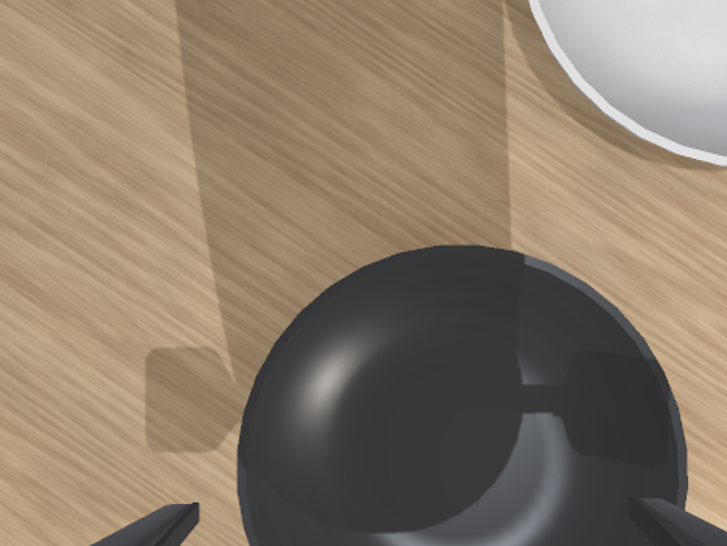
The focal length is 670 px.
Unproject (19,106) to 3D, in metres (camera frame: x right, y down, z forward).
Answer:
(-0.132, -0.064, 0.266)

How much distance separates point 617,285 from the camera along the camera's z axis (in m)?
0.24

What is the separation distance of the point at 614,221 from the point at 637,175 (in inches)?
0.77

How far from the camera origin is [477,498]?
244 mm

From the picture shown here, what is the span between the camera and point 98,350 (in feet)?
0.86

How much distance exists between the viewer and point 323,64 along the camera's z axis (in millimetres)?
256

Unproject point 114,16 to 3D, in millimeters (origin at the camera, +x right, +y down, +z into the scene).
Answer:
(-96, -99, 264)

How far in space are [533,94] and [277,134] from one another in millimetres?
98

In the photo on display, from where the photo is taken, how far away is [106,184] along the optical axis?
0.861 ft

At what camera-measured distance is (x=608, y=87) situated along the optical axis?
22.9 cm

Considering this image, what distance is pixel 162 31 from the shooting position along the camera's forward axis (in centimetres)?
26.2

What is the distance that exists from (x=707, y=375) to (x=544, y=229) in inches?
3.18

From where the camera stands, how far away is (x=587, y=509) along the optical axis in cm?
23.5

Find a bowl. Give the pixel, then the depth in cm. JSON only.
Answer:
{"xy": [460, 441], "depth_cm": 24.5}

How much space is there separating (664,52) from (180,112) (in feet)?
0.60
